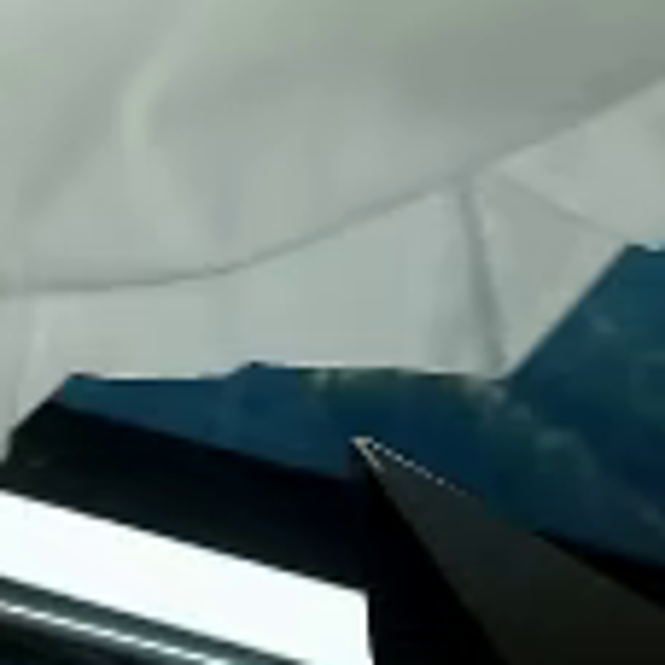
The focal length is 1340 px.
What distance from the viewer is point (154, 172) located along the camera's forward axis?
0.25 metres

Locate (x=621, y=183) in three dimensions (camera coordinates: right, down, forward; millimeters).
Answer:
(54, -28, 266)

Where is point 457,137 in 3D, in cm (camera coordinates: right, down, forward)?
(2.3, -3.7, 25.7)

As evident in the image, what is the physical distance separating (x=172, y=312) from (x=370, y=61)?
0.06 m

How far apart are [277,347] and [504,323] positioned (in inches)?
1.79

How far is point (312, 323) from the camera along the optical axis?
0.891ft

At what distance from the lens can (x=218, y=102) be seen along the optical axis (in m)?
0.25

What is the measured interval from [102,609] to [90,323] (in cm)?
6.8

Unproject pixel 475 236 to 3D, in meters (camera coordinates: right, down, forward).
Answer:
(0.027, -0.019, 0.268)

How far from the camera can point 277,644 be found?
30.0cm

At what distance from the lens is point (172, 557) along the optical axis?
11.41 inches

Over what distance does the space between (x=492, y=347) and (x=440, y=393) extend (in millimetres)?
14

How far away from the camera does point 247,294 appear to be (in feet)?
0.88

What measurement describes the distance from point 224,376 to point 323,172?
4.8 cm

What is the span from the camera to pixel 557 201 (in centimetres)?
26.7

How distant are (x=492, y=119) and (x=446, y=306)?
3.9 cm

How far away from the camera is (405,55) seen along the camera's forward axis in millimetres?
250

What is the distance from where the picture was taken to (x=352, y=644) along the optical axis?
30.1 centimetres
